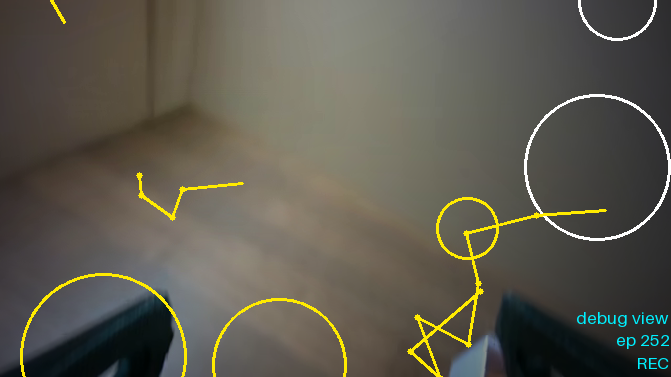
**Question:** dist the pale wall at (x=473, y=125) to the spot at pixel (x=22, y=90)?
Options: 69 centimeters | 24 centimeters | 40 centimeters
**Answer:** 69 centimeters

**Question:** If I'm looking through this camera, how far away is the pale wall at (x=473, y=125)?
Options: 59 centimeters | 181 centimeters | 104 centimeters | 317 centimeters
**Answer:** 59 centimeters

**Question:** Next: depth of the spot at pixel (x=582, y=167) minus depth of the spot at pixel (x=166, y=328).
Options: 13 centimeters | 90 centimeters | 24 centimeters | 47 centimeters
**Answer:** 47 centimeters

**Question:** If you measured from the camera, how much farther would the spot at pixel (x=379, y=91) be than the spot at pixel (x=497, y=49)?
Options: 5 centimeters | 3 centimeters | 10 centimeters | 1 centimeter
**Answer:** 10 centimeters

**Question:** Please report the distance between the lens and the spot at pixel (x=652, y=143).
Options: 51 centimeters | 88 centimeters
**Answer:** 51 centimeters

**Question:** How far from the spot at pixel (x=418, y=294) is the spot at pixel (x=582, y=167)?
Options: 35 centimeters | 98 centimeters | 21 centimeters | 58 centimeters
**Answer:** 35 centimeters

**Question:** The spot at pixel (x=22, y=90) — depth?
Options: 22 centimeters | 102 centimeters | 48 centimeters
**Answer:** 48 centimeters

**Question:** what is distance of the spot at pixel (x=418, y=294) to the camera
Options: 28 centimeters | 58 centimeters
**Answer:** 58 centimeters

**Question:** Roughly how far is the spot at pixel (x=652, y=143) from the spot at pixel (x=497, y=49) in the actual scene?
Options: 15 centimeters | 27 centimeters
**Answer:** 27 centimeters

